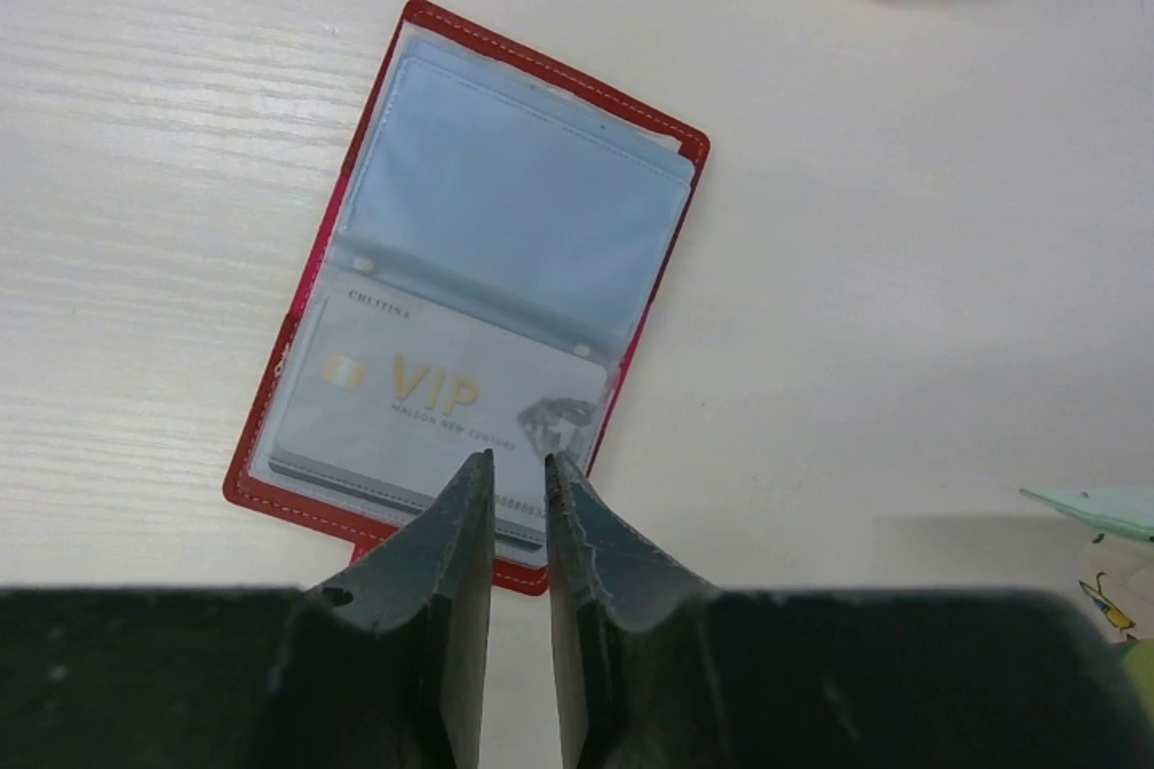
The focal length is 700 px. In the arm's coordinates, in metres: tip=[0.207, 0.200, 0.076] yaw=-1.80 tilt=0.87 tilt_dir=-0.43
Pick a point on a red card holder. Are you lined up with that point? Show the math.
Red card holder: pixel (257, 495)
Where the gripper would land, going straight down: (476, 435)
Error right in the picture ≈ -0.063 m
Error up in the picture ≈ -0.017 m
Picture right, in the arm's axes = (cos(yaw), sin(yaw)) = (cos(-1.80), sin(-1.80)) = (-0.227, -0.974)
Picture up, in the arm's axes = (-sin(yaw), cos(yaw)) = (0.974, -0.227)
Move = error right × picture right + error up × picture up = -0.063 × (-0.227, -0.974) + (-0.017) × (0.974, -0.227) = (-0.002, 0.065) m
Goal = tip + move = (0.207, 0.200) + (-0.002, 0.065) = (0.205, 0.265) m
Length of the move = √((-0.002)² + 0.065²) = 0.065 m
Lined up (within 0.02 m)? 0.065 ≥ 0.02, so no
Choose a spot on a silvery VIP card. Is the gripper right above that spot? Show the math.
Silvery VIP card: pixel (417, 388)
Where the gripper would land, going straight down: (476, 435)
Error right in the picture ≈ -0.017 m
Error up in the picture ≈ 0.015 m
Picture right, in the arm's axes = (cos(yaw), sin(yaw)) = (cos(-1.80), sin(-1.80)) = (-0.227, -0.974)
Picture up, in the arm's axes = (-sin(yaw), cos(yaw)) = (0.974, -0.227)
Move = error right × picture right + error up × picture up = -0.017 × (-0.227, -0.974) + 0.015 × (0.974, -0.227) = (0.018, 0.013) m
Goal = tip + move = (0.207, 0.200) + (0.018, 0.013) = (0.225, 0.213) m
Length of the move = √(0.018² + 0.013²) = 0.022 m
Lined up (within 0.02 m)? 0.022 ≥ 0.02, so no
